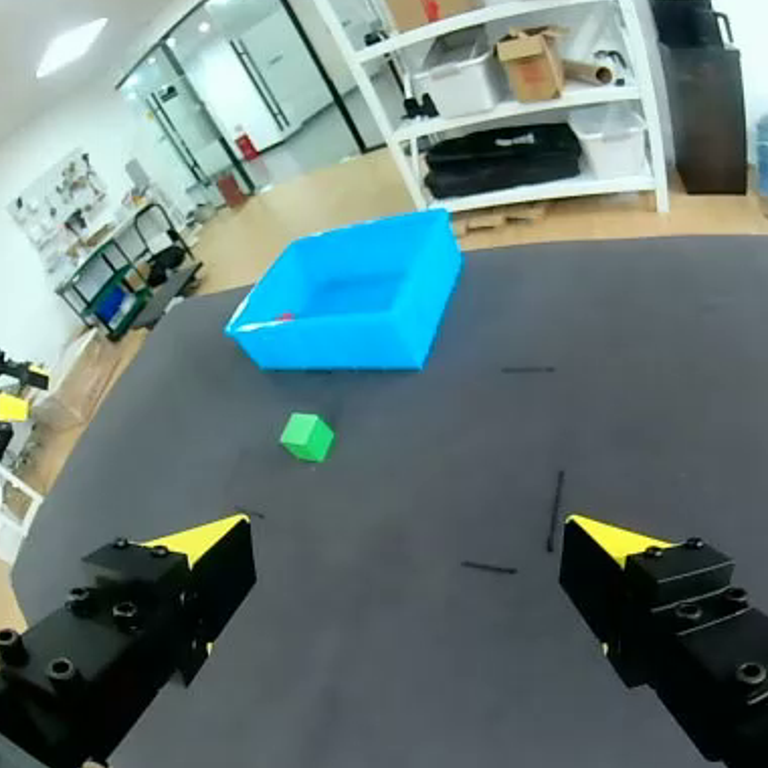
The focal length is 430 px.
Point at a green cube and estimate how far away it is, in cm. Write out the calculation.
Pixel: (304, 435)
Edges: (284, 425), (330, 448)
Size in pixels = sqrt((330 - 284)^2 + (448 - 425)^2) = 51 px
True size: about 4.5 cm
Distance from the camera = focal length * true size / size in pixels = 430 * 4.5 / 51 = 37.9 cm
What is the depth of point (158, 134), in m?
3.78
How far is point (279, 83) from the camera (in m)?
3.10
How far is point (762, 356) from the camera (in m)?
0.26
